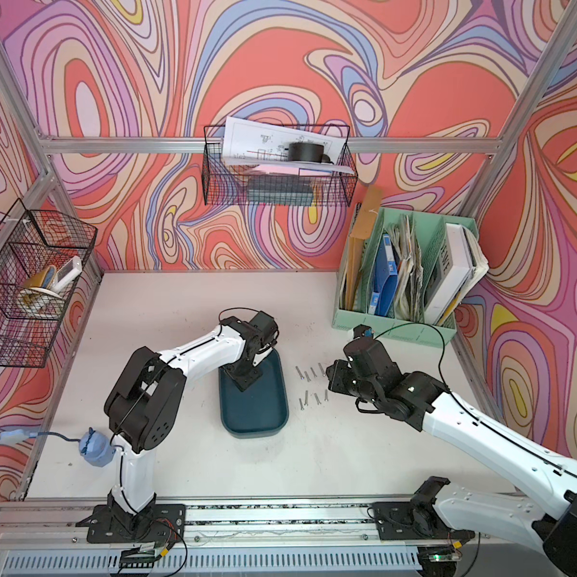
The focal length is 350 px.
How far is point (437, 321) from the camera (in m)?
1.018
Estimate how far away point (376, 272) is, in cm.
100.0
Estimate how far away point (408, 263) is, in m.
0.920
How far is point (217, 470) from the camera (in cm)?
82.9
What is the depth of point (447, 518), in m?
0.619
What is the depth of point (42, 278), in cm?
75.7
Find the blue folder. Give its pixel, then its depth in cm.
(387, 273), 91.9 cm
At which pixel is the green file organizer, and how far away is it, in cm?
(383, 289), 95.6 cm
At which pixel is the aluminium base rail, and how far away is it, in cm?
(317, 538), 74.0 cm
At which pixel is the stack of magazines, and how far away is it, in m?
(411, 306), 0.998 m
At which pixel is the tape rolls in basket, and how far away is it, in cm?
(47, 282), 76.4 cm
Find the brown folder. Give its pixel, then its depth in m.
(367, 210), 0.894 m
